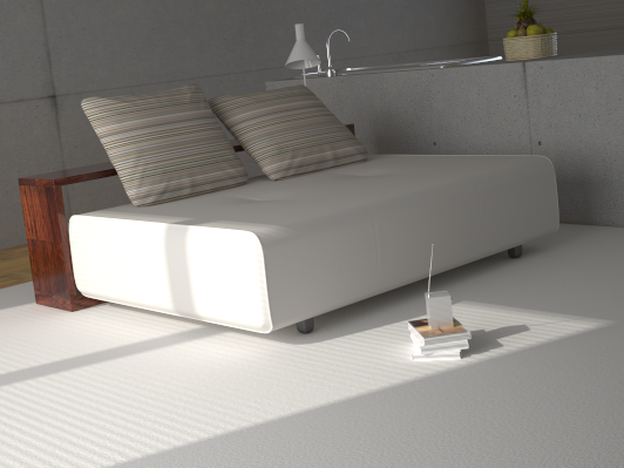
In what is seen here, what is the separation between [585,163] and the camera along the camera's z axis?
628 cm

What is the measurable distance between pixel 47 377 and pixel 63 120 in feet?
13.3

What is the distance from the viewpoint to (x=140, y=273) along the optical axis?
5006 millimetres

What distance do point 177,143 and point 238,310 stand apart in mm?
1456

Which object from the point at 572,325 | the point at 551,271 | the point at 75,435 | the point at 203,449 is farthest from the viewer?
the point at 551,271

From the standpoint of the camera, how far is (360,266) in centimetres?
472

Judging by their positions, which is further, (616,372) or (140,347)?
(140,347)

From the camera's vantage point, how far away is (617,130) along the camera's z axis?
6.08 metres

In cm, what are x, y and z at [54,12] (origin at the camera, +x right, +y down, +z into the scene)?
(-201, -173, 795)

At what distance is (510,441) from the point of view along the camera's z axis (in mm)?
3229

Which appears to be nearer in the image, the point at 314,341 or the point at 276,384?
the point at 276,384

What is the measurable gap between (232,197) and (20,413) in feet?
6.11

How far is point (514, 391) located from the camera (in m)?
3.66

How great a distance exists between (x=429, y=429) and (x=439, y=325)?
818mm

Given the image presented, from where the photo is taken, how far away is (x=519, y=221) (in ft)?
18.1

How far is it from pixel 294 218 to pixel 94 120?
1581 mm

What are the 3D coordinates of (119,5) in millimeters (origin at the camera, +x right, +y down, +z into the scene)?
(-1576, -1867, 8345)

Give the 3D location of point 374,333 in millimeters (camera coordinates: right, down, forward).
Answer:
(271, 430, 4534)

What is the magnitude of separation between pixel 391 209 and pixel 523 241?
3.46 feet

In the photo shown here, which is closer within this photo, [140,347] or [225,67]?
[140,347]

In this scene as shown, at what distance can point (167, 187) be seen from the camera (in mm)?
5484

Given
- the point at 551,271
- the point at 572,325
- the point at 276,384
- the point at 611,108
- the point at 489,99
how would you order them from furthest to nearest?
1. the point at 489,99
2. the point at 611,108
3. the point at 551,271
4. the point at 572,325
5. the point at 276,384

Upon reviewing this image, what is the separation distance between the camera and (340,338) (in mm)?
4515
